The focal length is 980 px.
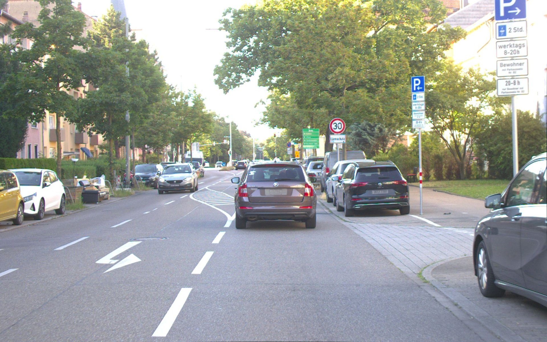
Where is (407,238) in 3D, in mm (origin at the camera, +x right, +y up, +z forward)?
(2539, -1322, 18187)

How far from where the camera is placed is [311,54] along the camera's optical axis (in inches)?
1505

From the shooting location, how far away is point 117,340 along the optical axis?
8.33 meters

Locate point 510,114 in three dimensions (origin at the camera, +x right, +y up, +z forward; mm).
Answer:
(12383, 2714, 50597)

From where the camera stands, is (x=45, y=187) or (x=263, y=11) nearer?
(x=45, y=187)

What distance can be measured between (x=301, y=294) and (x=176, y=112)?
6669cm

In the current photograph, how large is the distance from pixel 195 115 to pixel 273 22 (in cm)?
3609

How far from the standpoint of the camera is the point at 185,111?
3056 inches

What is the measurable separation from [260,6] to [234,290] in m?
35.1

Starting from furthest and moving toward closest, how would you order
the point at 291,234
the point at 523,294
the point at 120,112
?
the point at 120,112
the point at 291,234
the point at 523,294

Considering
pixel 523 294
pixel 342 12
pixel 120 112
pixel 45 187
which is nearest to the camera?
pixel 523 294

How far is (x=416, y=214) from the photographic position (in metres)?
26.4

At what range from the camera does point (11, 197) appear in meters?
24.2

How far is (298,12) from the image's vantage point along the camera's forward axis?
4423cm

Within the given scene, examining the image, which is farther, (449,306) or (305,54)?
(305,54)

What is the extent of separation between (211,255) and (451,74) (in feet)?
119

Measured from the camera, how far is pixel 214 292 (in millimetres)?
11289

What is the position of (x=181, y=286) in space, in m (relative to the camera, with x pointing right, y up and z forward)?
(-1.09, -1.42, 11.75)

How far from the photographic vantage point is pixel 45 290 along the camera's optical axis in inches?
462

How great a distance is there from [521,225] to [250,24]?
116 ft

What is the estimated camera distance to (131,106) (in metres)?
43.5

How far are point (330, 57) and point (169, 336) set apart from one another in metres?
28.3

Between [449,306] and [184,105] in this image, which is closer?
[449,306]
